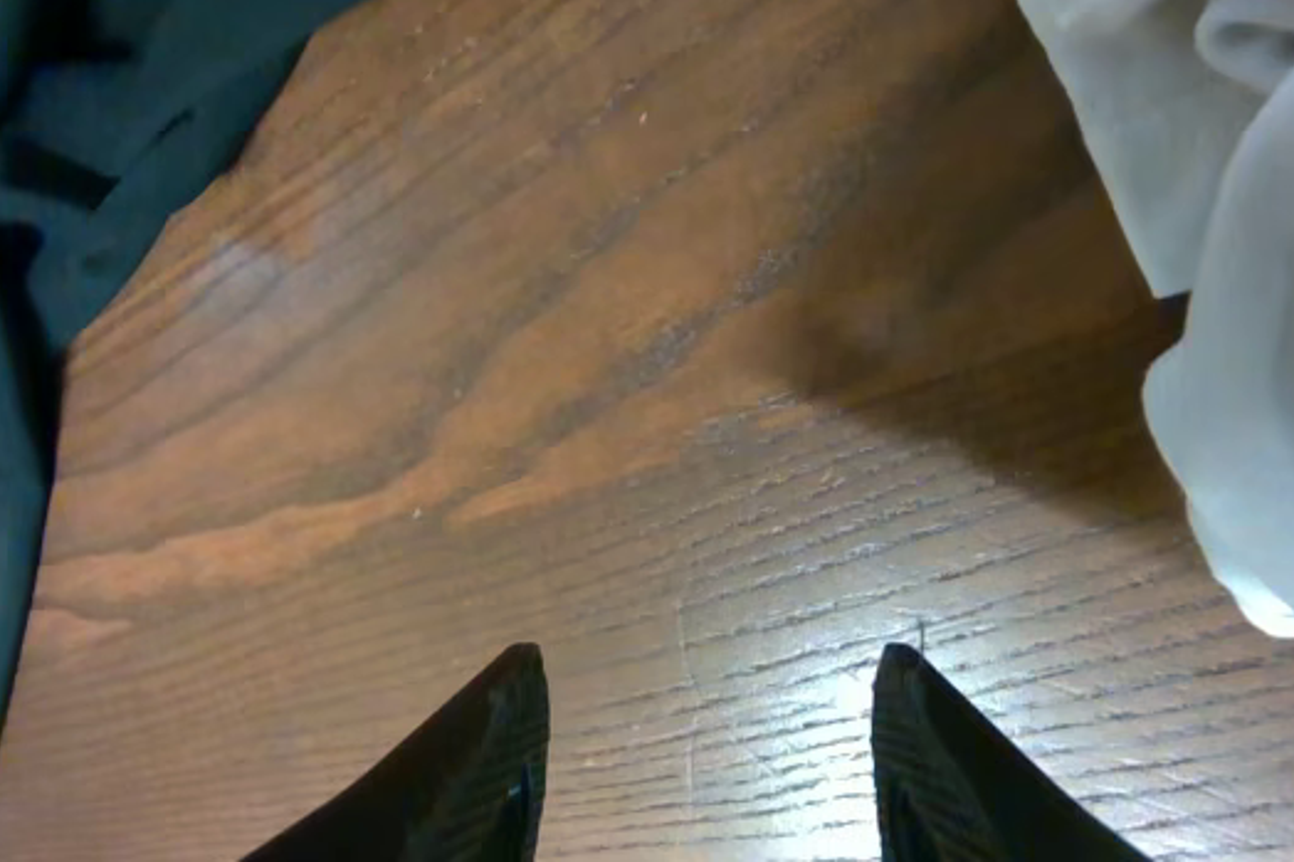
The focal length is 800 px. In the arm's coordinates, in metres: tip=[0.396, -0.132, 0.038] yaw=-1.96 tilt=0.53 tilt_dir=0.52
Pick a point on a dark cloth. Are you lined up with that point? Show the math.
Dark cloth: at (107, 72)
Spot straight below the gripper: (830, 588)
Gap right in the image: about -0.189 m
Gap up in the image: about 0.107 m
Image right, in the arm's axes = (cos(yaw), sin(yaw)) = (cos(-1.96), sin(-1.96)) = (-0.379, -0.925)
Image up, in the arm's axes = (-sin(yaw), cos(yaw)) = (0.925, -0.379)
Move = gap right * image right + gap up * image up = -0.189 * (-0.379, -0.925) + 0.107 * (0.925, -0.379) = (0.171, 0.134) m
Goal = tip + move = (0.396, -0.132) + (0.171, 0.134) = (0.567, 0.002) m
Distance to move = sqrt(0.171^2 + 0.134^2) = 0.217 m
Lined up (within 0.02 m)? 0.217 >= 0.02, so no
